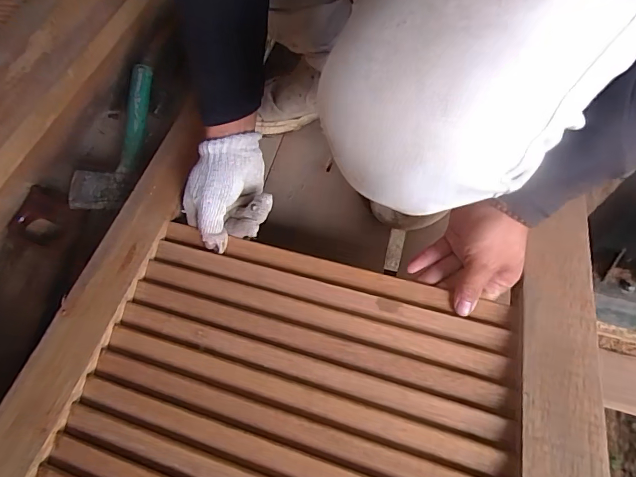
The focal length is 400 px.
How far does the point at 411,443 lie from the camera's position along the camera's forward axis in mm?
358

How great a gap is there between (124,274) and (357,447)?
285mm

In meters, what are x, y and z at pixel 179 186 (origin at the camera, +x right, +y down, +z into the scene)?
(-0.172, -0.064, 0.481)

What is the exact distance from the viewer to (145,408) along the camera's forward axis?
1.227 feet

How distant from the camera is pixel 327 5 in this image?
0.505 metres

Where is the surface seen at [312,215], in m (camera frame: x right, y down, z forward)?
(-0.010, -0.033, 0.553)

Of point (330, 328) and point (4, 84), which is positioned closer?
point (330, 328)

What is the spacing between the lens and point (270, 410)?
37.0cm

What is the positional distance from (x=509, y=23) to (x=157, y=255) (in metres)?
0.397

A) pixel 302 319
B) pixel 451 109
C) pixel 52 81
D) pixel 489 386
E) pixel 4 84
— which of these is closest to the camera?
pixel 451 109

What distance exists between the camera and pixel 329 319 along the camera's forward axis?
41.1 centimetres

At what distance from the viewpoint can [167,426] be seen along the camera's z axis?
365 millimetres

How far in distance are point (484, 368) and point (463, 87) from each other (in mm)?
285

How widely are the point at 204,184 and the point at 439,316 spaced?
276mm

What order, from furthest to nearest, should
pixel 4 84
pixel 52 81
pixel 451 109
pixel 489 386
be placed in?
1. pixel 52 81
2. pixel 4 84
3. pixel 489 386
4. pixel 451 109

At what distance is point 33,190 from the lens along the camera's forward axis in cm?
56.4

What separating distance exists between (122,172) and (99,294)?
0.211 metres

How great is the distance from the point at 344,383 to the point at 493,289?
170 millimetres

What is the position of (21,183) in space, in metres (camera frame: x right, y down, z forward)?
(-0.425, -0.079, 0.540)

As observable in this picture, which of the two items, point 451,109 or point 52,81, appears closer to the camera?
point 451,109

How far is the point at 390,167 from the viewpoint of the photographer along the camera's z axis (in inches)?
8.51

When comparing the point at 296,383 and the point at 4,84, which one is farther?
the point at 4,84

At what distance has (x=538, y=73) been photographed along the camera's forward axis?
20.0 cm
